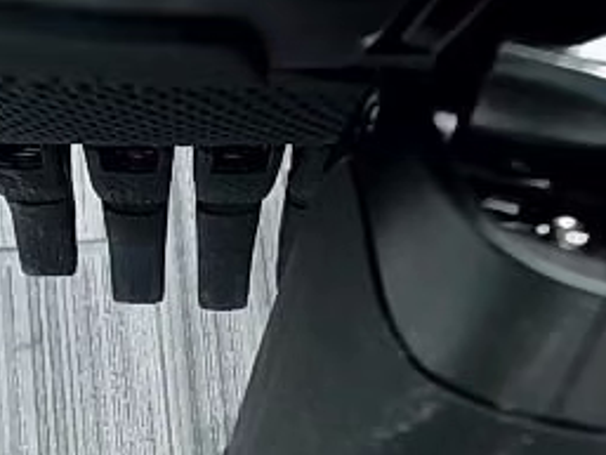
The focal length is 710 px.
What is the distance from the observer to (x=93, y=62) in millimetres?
61

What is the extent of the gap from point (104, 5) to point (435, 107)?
0.027 metres

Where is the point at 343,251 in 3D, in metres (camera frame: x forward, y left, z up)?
(0.062, -0.003, -0.002)

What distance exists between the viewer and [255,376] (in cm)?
7.7

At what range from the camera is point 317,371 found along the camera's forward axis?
64 mm

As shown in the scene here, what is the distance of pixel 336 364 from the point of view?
0.062m

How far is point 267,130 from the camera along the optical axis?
3.27 inches

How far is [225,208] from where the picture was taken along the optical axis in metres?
0.142

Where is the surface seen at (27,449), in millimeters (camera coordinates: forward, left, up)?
(489, 201, -162)

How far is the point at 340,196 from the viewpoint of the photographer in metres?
0.064

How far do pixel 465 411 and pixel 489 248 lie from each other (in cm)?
1.3

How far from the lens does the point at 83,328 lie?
1.690 ft

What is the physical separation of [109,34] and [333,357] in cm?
3.3

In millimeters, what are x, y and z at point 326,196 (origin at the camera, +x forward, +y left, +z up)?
(67, -2, 3)

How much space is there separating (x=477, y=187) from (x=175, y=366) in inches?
18.89

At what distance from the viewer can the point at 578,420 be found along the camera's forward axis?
5.6 centimetres
